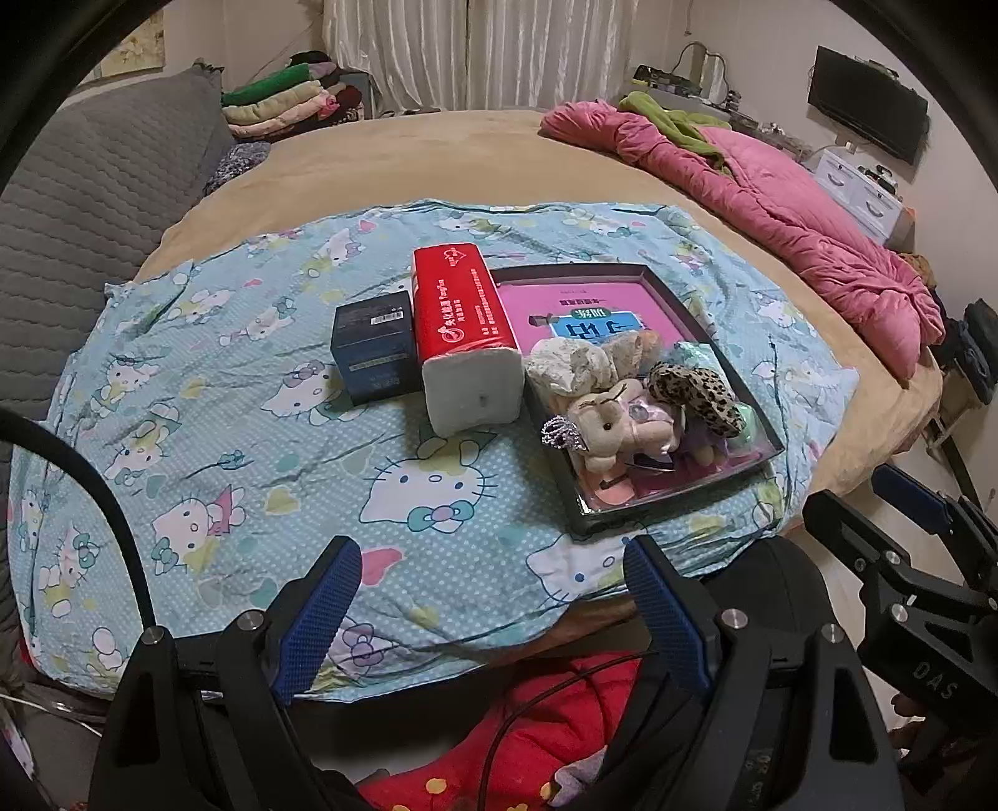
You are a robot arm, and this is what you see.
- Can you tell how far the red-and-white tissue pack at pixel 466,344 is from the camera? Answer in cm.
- About 26.7 centimetres.
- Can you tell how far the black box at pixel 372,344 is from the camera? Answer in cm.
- About 30.8 centimetres.
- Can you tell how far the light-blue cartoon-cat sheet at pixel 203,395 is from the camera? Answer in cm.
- About 33.7 centimetres.
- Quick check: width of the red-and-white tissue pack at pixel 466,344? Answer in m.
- About 0.071 metres.
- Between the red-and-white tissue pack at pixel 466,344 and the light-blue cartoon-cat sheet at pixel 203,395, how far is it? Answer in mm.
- About 316 millimetres.
